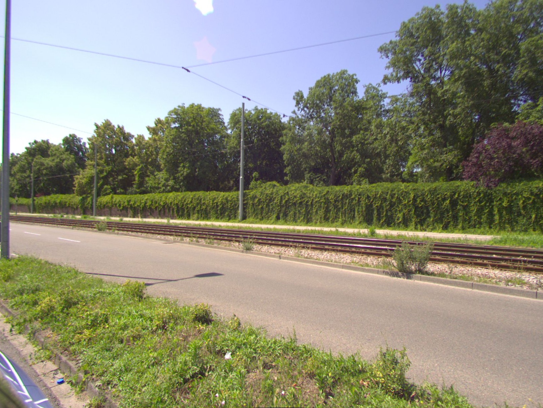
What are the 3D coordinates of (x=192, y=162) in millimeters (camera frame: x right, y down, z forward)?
(-9595, -4848, 41323)

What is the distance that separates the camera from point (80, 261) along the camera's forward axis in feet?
31.5

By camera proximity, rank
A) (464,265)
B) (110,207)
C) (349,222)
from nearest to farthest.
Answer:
1. (464,265)
2. (349,222)
3. (110,207)

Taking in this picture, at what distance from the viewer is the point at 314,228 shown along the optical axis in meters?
23.8

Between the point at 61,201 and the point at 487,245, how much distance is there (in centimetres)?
6523

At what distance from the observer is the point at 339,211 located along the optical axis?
941 inches

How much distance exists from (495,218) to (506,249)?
6265 millimetres

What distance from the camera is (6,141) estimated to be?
8559mm

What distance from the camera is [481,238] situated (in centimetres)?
1453

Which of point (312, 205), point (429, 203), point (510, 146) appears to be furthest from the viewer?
point (312, 205)

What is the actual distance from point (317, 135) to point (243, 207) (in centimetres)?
947

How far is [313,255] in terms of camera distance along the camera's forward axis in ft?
36.5

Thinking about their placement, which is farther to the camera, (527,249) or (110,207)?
(110,207)

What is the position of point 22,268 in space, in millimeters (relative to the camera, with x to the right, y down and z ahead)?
(-4983, 1249, 6945)

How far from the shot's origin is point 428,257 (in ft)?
23.9

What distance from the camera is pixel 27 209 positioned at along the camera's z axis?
7475 cm

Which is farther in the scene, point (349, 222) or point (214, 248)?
point (349, 222)

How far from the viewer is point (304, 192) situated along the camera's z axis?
25997 millimetres

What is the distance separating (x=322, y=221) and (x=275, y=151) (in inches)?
801

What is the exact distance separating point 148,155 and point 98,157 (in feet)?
28.6

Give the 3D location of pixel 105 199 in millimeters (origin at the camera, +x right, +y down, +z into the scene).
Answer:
(-23827, -653, 49518)

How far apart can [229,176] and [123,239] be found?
78.7ft

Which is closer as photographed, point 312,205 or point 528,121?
point 528,121
